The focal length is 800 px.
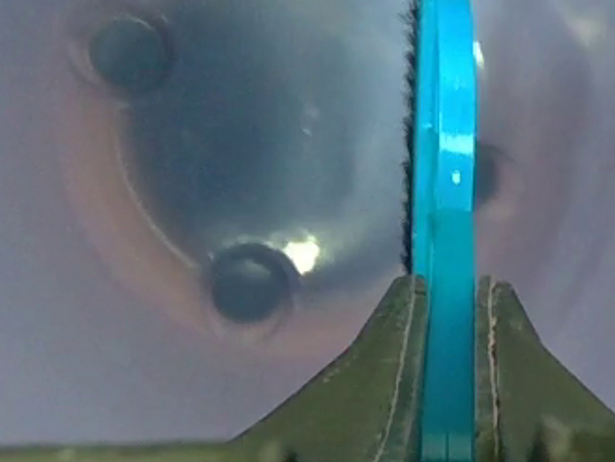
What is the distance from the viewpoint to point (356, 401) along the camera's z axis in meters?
0.092

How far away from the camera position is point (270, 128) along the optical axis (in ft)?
1.170

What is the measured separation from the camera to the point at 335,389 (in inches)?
3.75

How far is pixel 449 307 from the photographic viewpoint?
0.123 m

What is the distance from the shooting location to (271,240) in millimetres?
361

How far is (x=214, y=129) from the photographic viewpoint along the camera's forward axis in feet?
1.165

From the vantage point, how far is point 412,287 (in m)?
0.131
